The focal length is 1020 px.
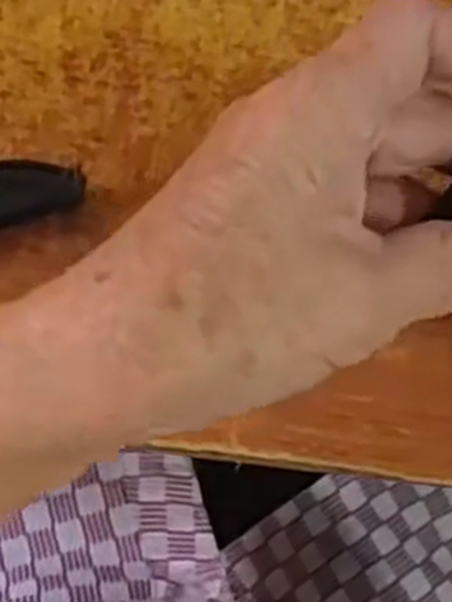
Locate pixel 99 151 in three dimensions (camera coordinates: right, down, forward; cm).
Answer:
(-4.2, -5.0, 33.1)

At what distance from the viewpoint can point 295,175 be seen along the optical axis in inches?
8.69

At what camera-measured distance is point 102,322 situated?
0.696 feet

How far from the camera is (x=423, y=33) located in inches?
9.37

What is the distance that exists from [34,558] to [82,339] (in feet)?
0.641

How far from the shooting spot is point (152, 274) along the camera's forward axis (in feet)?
0.703

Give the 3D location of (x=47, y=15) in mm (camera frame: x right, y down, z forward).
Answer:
(-59, -95, 327)

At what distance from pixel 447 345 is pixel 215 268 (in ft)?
0.518

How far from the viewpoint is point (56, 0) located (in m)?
0.327

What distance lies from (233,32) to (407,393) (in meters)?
0.134

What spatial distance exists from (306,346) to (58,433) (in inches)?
2.18

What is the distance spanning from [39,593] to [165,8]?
0.207m

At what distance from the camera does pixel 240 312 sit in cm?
21.2

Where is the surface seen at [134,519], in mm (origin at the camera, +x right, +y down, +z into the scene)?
(-34, 81, 385)

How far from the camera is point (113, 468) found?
0.393m

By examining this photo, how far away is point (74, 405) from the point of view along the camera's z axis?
21.2cm

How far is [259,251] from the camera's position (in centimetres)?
21.5

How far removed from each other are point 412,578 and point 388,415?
11.3 centimetres
